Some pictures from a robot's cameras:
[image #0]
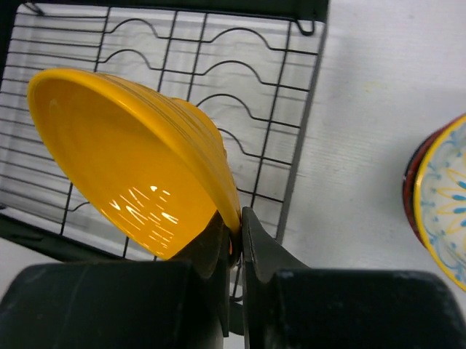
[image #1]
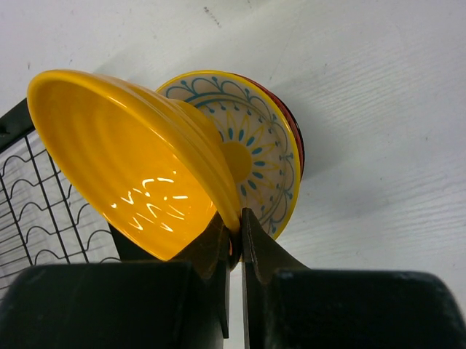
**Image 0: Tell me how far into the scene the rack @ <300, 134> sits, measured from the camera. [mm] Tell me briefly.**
The camera is 283 millimeters from the rack @ <300, 134>.

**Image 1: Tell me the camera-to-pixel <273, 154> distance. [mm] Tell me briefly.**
Close to 195 millimeters.

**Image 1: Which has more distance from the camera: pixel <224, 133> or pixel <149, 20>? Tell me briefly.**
Pixel <149, 20> is deeper.

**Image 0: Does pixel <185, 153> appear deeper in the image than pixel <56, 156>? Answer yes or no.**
No

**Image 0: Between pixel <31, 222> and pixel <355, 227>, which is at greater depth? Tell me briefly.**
It's pixel <31, 222>.

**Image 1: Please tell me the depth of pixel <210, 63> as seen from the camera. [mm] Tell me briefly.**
Approximately 280 millimeters.

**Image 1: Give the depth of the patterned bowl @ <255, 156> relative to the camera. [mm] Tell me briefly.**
Roughly 205 millimeters from the viewpoint.

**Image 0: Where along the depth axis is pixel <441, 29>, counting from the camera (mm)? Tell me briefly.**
Close to 257 millimeters.

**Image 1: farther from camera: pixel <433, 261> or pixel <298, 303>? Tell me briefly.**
Farther: pixel <433, 261>

